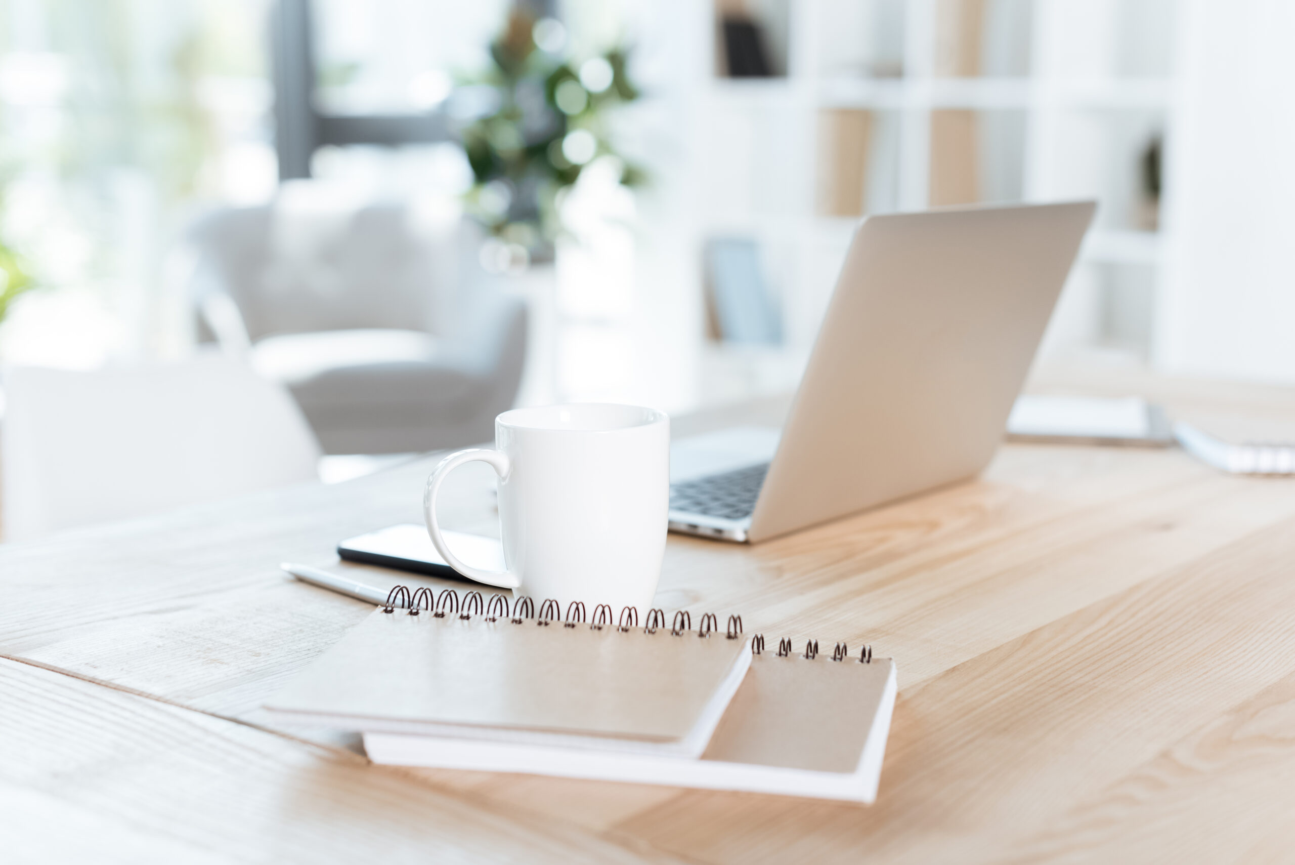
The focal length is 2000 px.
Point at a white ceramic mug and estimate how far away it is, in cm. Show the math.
Pixel: (574, 504)
Endpoints: (429, 527), (667, 486)
Size in the image = √((667 - 429)² + (527 - 486)²) = 242 px
Actual size ≈ 11.2 cm
Depth = focal length · actual size / size in the image = 2000 · 11.2 / 242 = 92.6 cm
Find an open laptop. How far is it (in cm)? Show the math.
Pixel: (895, 372)
Endpoints: (704, 535), (1089, 201)
Size in the image = √((1089 - 704)² + (535 - 201)²) = 510 px
Actual size ≈ 30.0 cm
Depth = focal length · actual size / size in the image = 2000 · 30.0 / 510 = 117.6 cm
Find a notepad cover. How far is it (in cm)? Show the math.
Pixel: (518, 680)
Endpoints: (289, 684), (740, 680)
Size in the image = √((740 - 289)² + (684 - 680)²) = 451 px
Actual size ≈ 18.6 cm
Depth = focal length · actual size / size in the image = 2000 · 18.6 / 451 = 82.5 cm
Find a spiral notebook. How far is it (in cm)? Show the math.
Pixel: (748, 742)
Endpoints: (376, 761), (889, 719)
Size in the image = √((889 - 376)² + (761 - 719)²) = 515 px
Actual size ≈ 20.7 cm
Depth = focal length · actual size / size in the image = 2000 · 20.7 / 515 = 80.4 cm
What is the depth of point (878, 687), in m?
0.837
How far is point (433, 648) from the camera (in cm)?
85.4
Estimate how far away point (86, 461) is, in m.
1.469
